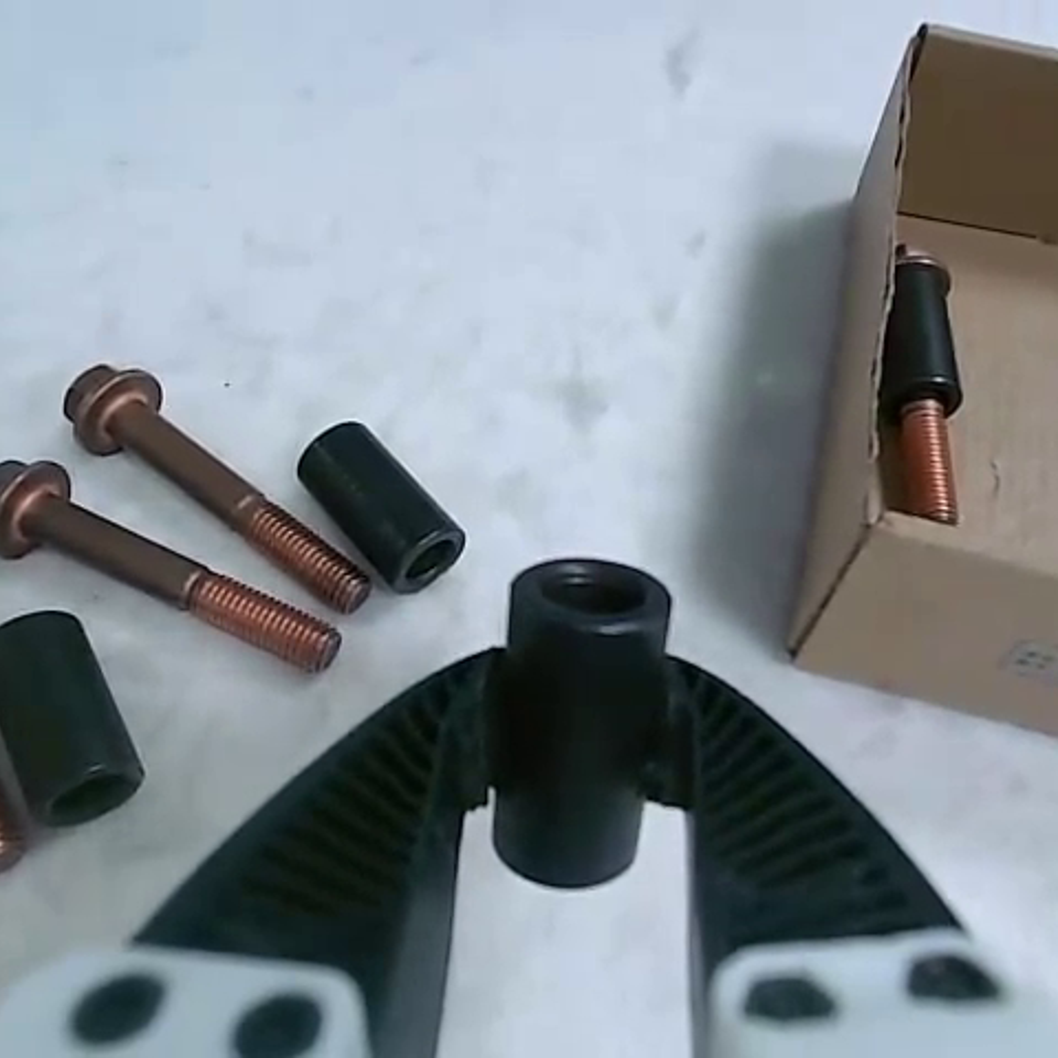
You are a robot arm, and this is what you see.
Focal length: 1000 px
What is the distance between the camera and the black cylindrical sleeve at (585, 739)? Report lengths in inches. 4.7 inches
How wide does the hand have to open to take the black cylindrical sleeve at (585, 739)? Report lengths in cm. 2.0 centimetres
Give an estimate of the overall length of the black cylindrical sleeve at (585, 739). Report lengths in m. 0.041 metres
